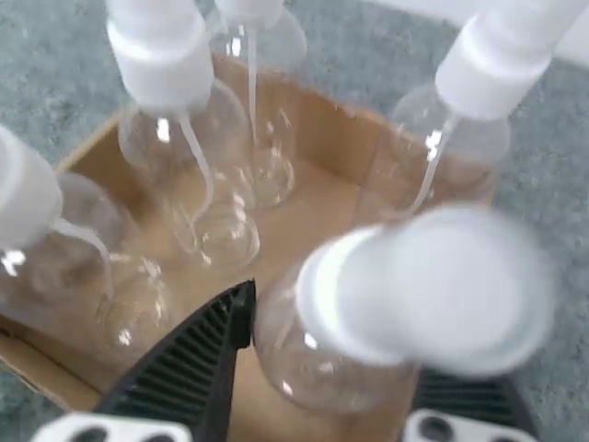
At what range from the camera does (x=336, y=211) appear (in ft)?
0.719

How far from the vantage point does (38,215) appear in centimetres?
8.9

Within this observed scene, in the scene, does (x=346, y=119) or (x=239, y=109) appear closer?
(x=239, y=109)

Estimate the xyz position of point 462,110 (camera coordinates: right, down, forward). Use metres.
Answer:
(0.047, -0.033, 0.124)

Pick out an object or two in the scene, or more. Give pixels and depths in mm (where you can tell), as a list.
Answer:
- capped bottle (433, 286)
- box (331, 130): 206 mm

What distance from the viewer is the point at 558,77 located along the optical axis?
0.912 feet

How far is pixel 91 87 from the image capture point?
25.3 centimetres

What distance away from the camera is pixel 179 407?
3.15 inches

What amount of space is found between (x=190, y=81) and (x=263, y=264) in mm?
112

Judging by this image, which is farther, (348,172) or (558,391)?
(348,172)

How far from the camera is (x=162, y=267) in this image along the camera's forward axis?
197 millimetres

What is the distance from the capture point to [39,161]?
8.8 cm

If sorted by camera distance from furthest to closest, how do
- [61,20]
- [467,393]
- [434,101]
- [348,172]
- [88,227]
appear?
1. [61,20]
2. [348,172]
3. [434,101]
4. [88,227]
5. [467,393]

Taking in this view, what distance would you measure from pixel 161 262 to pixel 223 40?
108 mm

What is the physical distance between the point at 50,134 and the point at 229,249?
127 millimetres

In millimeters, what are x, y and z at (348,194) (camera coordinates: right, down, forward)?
(24, -15, 225)

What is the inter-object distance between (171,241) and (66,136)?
0.095 meters

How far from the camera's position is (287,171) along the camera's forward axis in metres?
0.227
